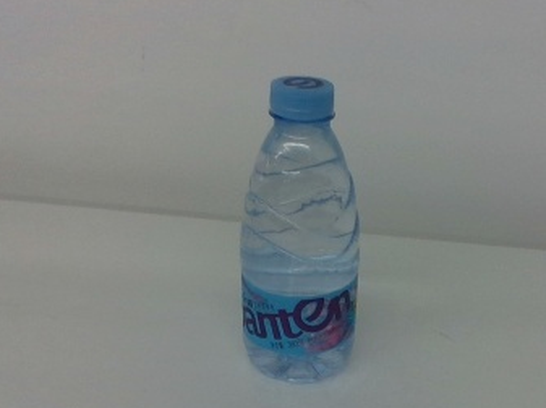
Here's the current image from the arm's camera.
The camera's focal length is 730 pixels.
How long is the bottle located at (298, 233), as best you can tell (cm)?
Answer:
around 16.3 centimeters
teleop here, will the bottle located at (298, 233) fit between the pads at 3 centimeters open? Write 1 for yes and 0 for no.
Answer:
0
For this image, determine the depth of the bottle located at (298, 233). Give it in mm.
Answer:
Roughly 359 millimeters.
